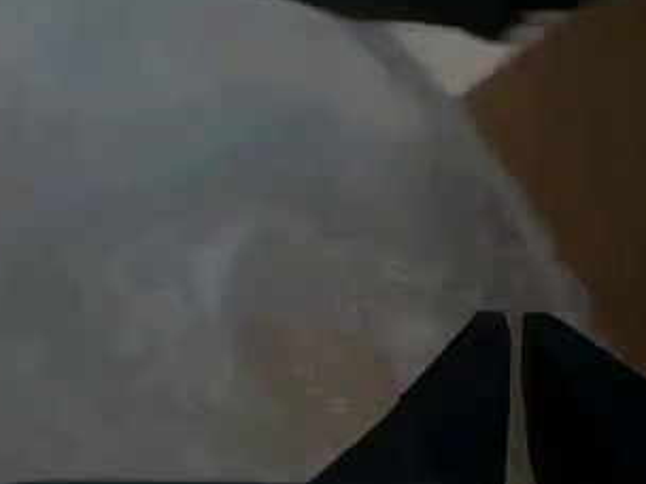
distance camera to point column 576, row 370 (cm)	7.7
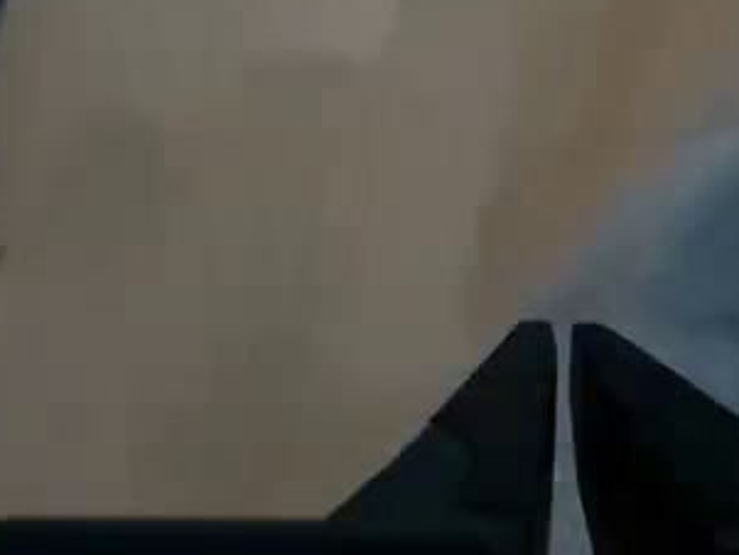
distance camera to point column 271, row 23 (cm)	26.0
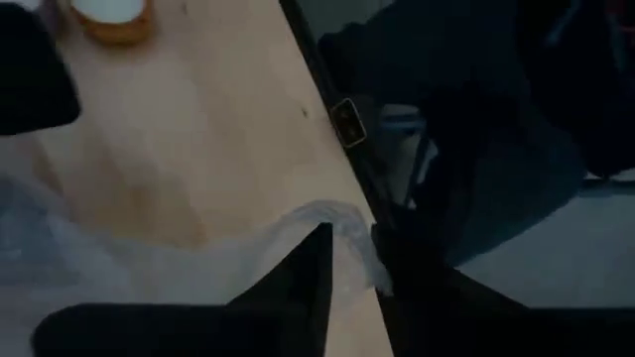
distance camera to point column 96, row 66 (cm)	27.6
